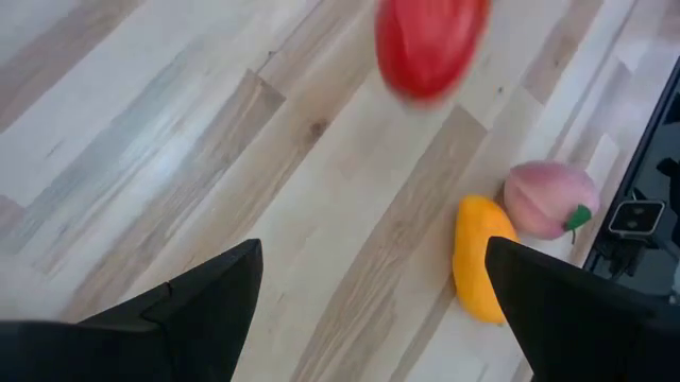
(1) How do the spot at pixel (85, 18) and the spot at pixel (553, 198) compare, which is closer to the camera?
Solution: spot at pixel (85, 18)
(2) How far off is the spot at pixel (572, 66) from whoever took this picture, in centimeters? Roughly is fine.
Solution: 42
(3) How far back from the lens is the spot at pixel (349, 291), in centimeters? Roughly is fine.
Solution: 31
(4) Can you estimate how far the spot at pixel (85, 18) is from the spot at pixel (553, 198), in centimeters? Roughly is fine.
Solution: 41
